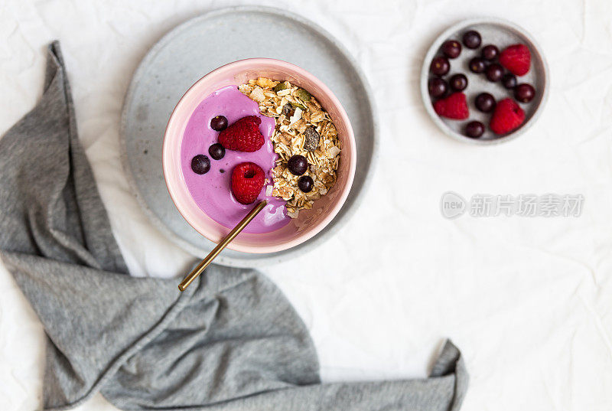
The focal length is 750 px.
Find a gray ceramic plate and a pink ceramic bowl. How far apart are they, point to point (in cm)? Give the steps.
Gray ceramic plate: pixel (210, 55), depth ≈ 54.2 cm
Pink ceramic bowl: pixel (307, 216), depth ≈ 52.0 cm
Difference in the image plane ≈ 13.4 cm
Depth difference = 54.2 - 52.0 = 2.2 cm
Distance = sqrt(difference in the image plane^2 + depth difference^2) = sqrt(13.4^2 + 2.2^2) = 13.6 cm
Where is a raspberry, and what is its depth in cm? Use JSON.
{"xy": [242, 135], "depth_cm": 49.4}
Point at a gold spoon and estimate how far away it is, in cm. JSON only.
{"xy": [220, 246], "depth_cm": 48.9}
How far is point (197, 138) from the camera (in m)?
0.506
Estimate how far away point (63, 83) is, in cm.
57.0
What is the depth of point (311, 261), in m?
0.600
